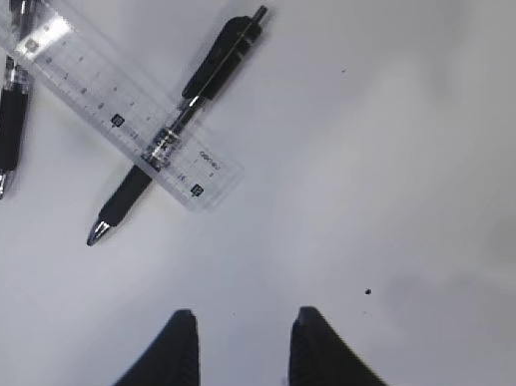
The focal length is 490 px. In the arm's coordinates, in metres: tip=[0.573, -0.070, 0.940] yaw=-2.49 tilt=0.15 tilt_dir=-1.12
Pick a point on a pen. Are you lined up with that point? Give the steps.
Pen: at (241, 32)
Going straight down, the gripper lands at: (228, 193)
Gap right in the picture ~ 0.007 m
Gap up in the picture ~ 0.079 m
Picture right, in the arm's axes = (cos(yaw), sin(yaw)) = (cos(-2.49), sin(-2.49)) = (-0.795, -0.606)
Picture up, in the arm's axes = (-sin(yaw), cos(yaw)) = (0.606, -0.795)
Move = gap right * picture right + gap up * picture up = 0.007 * (-0.795, -0.606) + 0.079 * (0.606, -0.795) = (0.042, -0.067) m
Target = tip + move = (0.573, -0.070) + (0.042, -0.067) = (0.615, -0.137) m
Distance to move = sqrt(0.042**2 + (-0.067)**2) = 0.079 m
Lined up (within 0.02 m)? 0.079 >= 0.02, so no
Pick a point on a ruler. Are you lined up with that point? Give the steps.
Ruler: at (70, 60)
Going straight down, the gripper lands at: (228, 193)
Gap right in the picture ~ -0.076 m
Gap up in the picture ~ 0.065 m
Picture right, in the arm's axes = (cos(yaw), sin(yaw)) = (cos(-2.49), sin(-2.49)) = (-0.795, -0.606)
Picture up, in the arm's axes = (-sin(yaw), cos(yaw)) = (0.606, -0.795)
Move = gap right * picture right + gap up * picture up = -0.076 * (-0.795, -0.606) + 0.065 * (0.606, -0.795) = (0.100, -0.006) m
Target = tip + move = (0.573, -0.070) + (0.100, -0.006) = (0.673, -0.076) m
Distance to move = sqrt(0.100**2 + (-0.006)**2) = 0.100 m
Lined up (within 0.02 m)? 0.100 >= 0.02, so no
